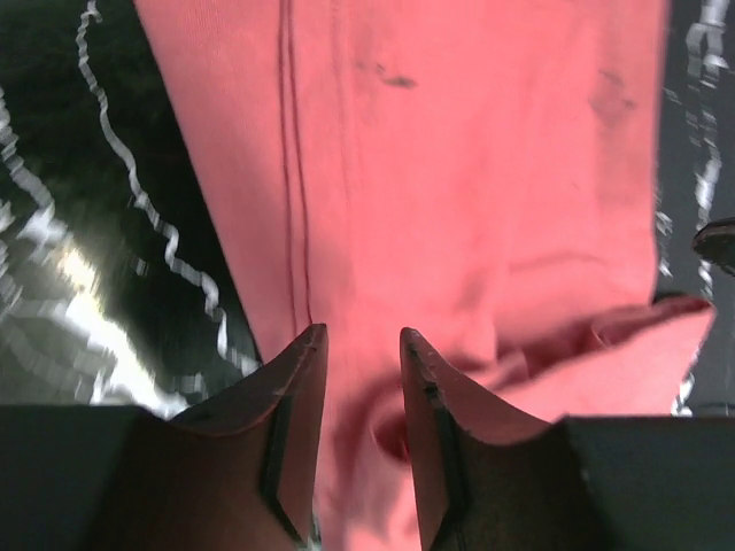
**Question:** Along the viewing direction, how far away is the point at (363, 347)? Report lengths in centimetres.
**Answer:** The depth is 18.2 cm.

**Question:** Along the viewing direction, how far away is the point at (484, 217)? Report lengths in centimetres.
**Answer:** The depth is 19.5 cm.

**Question:** Along the viewing direction, how far away is the point at (94, 260)? Report lengths in centimetres.
**Answer:** The depth is 14.5 cm.

**Question:** Along the viewing direction, how far away is the point at (595, 222)? Report lengths in centimetres.
**Answer:** The depth is 23.0 cm.

**Question:** Along the viewing direction, how far away is the point at (61, 235)? Report lengths in centimetres.
**Answer:** The depth is 13.9 cm.

**Question:** Along the viewing direction, how far away is the point at (703, 155)? Report lengths in centimetres.
**Answer:** The depth is 25.4 cm.

**Question:** How far apart, point to point, are the point at (484, 217) and the point at (595, 222)? Report lengths in centimetres.
**Answer:** Approximately 7.6 cm.

**Question:** Report the depth value at the point at (662, 295). Report lengths in centimetres.
**Answer:** I'd estimate 28.1 cm.

